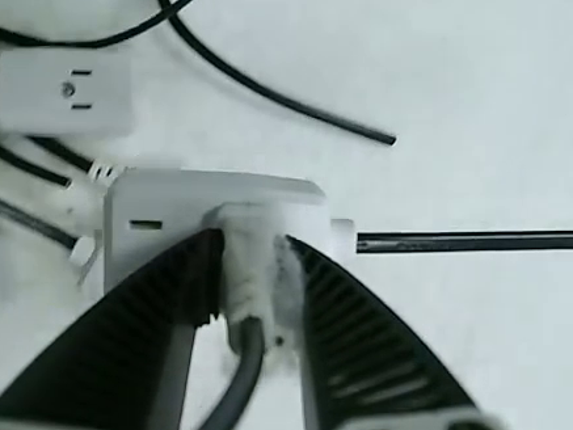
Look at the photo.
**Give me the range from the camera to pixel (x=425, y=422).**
roughly 0.083 metres

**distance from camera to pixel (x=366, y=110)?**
roughly 0.250 metres

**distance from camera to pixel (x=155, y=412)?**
roughly 0.089 metres

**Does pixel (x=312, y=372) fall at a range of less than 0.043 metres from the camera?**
no

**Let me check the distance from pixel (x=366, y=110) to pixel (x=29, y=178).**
roughly 0.138 metres

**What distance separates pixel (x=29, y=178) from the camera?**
roughly 0.224 metres

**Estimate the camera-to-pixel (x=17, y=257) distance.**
roughly 0.224 metres

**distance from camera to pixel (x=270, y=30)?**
roughly 0.241 metres

